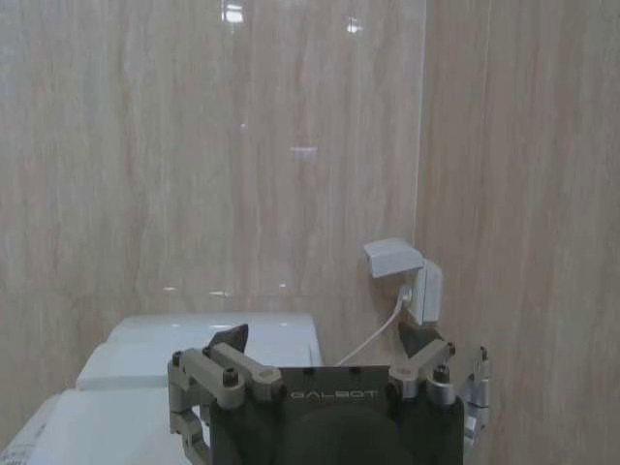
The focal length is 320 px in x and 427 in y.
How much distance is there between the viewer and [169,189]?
748mm

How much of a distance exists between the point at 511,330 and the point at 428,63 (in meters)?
0.503

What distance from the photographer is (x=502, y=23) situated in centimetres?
50.5

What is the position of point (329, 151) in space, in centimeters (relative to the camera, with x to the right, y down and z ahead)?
(4.3, -15.7, 77.9)

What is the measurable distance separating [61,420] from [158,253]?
14.46 inches

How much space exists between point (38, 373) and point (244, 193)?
59.7 cm

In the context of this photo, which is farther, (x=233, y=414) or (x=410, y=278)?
(x=410, y=278)

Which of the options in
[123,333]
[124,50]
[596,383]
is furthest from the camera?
[124,50]

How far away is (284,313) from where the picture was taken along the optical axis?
0.805 m

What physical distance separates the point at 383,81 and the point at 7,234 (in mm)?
926

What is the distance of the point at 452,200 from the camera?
64.3 cm

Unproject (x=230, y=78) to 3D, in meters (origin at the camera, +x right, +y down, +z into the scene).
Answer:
(-0.193, -0.276, 0.735)

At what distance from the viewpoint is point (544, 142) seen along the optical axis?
0.417 m

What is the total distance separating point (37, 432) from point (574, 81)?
83.7 centimetres

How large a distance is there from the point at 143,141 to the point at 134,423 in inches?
19.33

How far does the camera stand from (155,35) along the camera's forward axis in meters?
0.708

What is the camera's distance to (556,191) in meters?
0.399

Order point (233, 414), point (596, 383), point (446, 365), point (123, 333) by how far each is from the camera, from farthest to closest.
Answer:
point (123, 333)
point (596, 383)
point (446, 365)
point (233, 414)

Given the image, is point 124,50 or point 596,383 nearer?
point 596,383

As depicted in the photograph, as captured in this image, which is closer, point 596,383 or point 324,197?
point 596,383

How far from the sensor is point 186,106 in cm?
73.1

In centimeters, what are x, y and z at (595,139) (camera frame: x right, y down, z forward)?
(31.8, -8.1, 35.0)

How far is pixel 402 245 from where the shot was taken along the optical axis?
2.353ft
